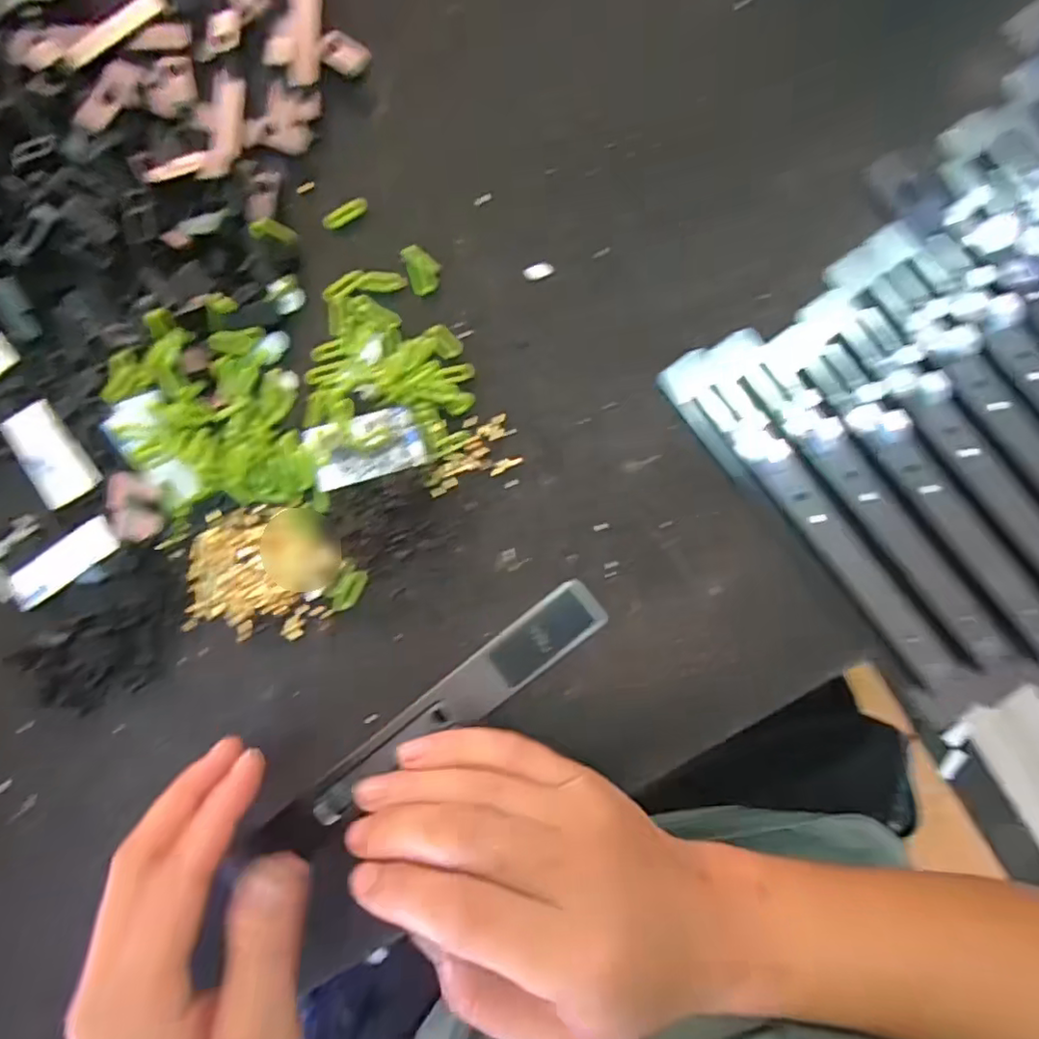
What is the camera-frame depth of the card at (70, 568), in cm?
28.9
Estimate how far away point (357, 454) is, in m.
0.284
